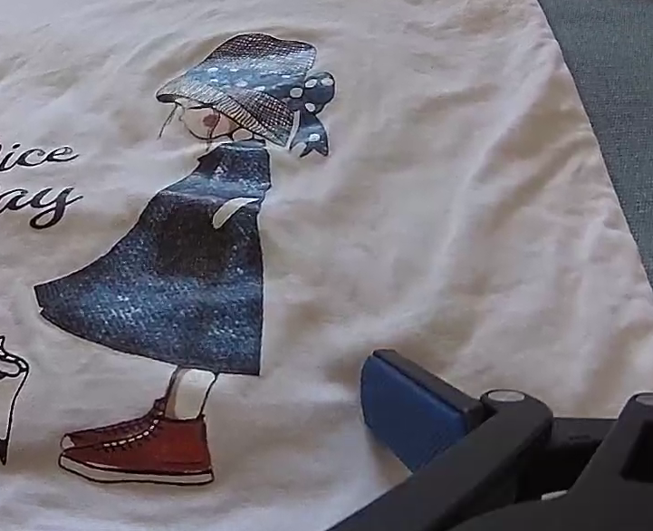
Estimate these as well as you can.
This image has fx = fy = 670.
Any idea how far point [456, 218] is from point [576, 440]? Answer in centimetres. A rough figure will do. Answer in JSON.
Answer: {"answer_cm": 11}
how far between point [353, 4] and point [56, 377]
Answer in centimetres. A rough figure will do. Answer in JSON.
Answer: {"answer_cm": 20}
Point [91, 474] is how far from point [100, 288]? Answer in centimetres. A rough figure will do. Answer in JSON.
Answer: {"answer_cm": 6}
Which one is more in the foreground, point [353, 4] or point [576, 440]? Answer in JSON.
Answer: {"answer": "point [576, 440]"}
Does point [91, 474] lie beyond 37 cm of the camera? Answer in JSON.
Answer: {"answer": false}
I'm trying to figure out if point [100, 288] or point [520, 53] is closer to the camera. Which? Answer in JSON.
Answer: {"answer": "point [100, 288]"}
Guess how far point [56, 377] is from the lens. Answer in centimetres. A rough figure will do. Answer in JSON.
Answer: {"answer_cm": 17}
